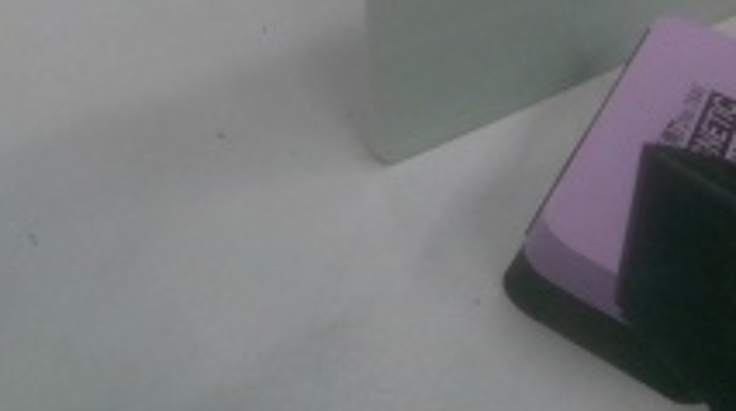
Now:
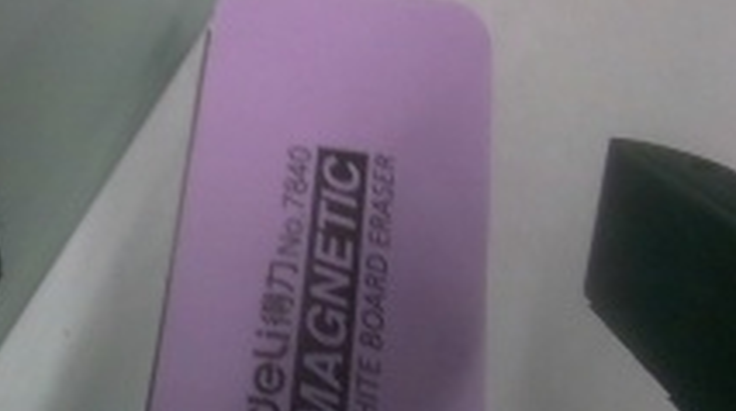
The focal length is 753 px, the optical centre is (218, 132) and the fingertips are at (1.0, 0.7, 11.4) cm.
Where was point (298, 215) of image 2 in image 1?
[693, 110]
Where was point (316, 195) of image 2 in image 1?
[706, 107]
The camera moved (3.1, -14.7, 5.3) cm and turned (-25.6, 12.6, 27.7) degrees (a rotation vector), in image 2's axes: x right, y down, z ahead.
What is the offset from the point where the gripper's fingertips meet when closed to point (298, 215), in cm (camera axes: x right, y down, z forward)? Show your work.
Match in image 1: (693, 110)
Lens distortion: small
Without the rotation = (693, 110) rotated by (25.6, -12.6, -27.7) degrees = (402, -431)
Parallax in y = -431 - 215 = -646 px
Pixels from centre = -431 - 132 = -563 px
Depth = (focal length × move down - pixels from centre × move ahead) / parallax = (753 × (-14.7) - (-563) × 5.3) / (-646) = (-11069.1 - (-2983.9)) / (-646) = -8085.2 / (-646) = 12.5 cm
Right of the camera = (x - centre x) × depth / focal length = (298 - 218) × 12.5 / 753 = 1.3 cm
Down from the camera = (y - centre y) × depth / focal length = (215 - 132) × 12.5 / 753 = 1.4 cm
Offset = (right, down, depth) - fingertips = (1.3, 1.4, 12.5) - (1.0, 0.7, 11.4) = (0.3, 0.7, 1.1) cm
Between the fingers? maybe
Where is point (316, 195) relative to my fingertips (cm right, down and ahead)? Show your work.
Match in image 1: (706, 107)
Lens distortion: small
Without the rotation = (706, 107) rotated by (25.6, -12.6, -27.7) degrees = (413, -440)
Parallax in y = -440 - 195 = -635 px
Pixels from centre = -440 - 132 = -572 px
Depth = (focal length × move down - pixels from centre × move ahead) / parallax = (753 × (-14.7) - (-572) × 5.3) / (-635) = (-11069.1 - (-3031.6)) / (-635) = -8037.5 / (-635) = 12.7 cm
Right of the camera = (x - centre x) × depth / focal length = (316 - 218) × 12.7 / 753 = 1.7 cm
Down from the camera = (y - centre y) × depth / focal length = (195 - 132) × 12.7 / 753 = 1.1 cm
Offset = (right, down, depth) - fingertips = (1.7, 1.1, 12.7) - (1.0, 0.7, 11.4) = (0.7, 0.4, 1.3) cm
Between the fingers? maybe
